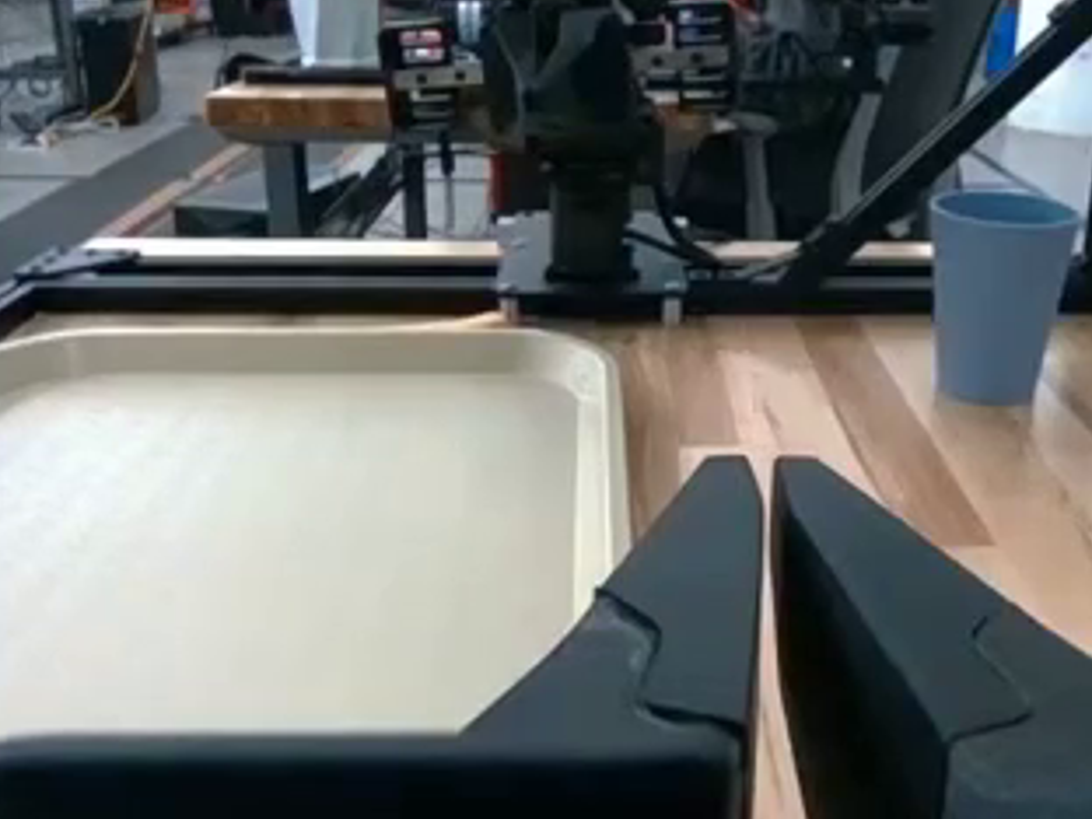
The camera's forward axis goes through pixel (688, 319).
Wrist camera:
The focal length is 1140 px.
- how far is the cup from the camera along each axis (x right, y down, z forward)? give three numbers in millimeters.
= (168, -45, 604)
